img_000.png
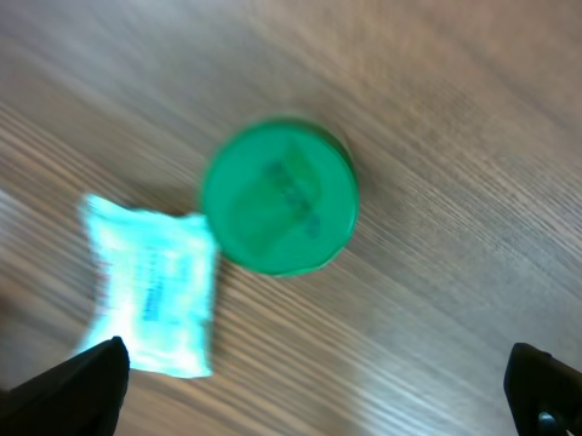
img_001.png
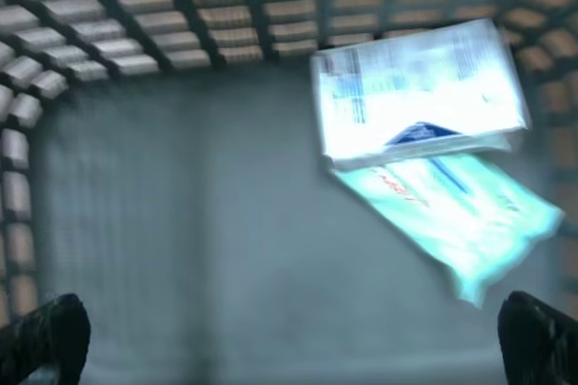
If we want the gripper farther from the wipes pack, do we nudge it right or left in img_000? Right.
